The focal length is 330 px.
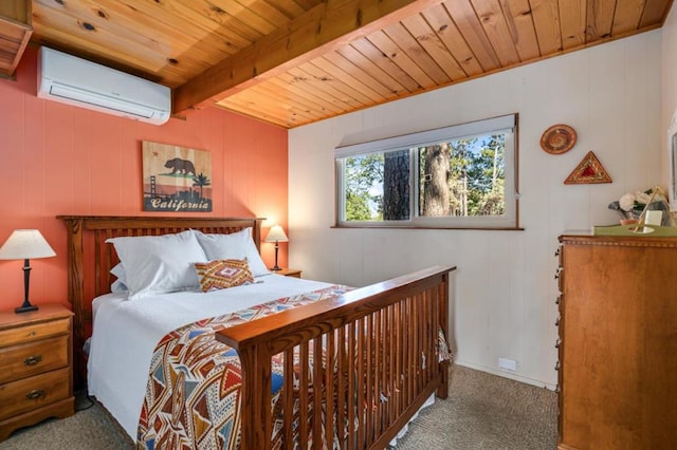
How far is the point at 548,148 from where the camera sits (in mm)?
2215

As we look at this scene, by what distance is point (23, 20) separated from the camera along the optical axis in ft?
4.95

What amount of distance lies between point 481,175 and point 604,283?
1.40m

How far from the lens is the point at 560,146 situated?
2.18 metres

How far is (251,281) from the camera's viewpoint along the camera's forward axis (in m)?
2.54

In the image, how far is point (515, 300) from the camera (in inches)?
92.7

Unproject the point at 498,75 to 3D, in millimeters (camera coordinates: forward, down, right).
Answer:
(2422, -1100, 1177)

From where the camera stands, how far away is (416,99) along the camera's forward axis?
283 centimetres

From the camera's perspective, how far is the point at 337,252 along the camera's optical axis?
339 centimetres

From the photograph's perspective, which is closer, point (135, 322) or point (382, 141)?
point (135, 322)

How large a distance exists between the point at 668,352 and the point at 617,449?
0.46 metres

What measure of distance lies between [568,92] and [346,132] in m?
1.84

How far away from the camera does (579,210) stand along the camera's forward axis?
2.12 metres

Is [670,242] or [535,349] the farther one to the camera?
[535,349]

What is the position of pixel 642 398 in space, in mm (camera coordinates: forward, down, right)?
(1273, 672, 1175)

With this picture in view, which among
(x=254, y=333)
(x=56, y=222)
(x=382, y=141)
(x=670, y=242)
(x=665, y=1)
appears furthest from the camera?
(x=382, y=141)

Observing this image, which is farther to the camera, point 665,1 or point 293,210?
point 293,210

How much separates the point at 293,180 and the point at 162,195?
1.44 metres

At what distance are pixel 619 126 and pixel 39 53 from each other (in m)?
3.62

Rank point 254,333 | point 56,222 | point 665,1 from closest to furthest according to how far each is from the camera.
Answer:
1. point 254,333
2. point 665,1
3. point 56,222

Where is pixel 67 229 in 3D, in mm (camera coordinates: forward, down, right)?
(2273, 33, -1871)

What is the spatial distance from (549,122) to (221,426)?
253cm

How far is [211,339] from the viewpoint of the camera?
1388mm
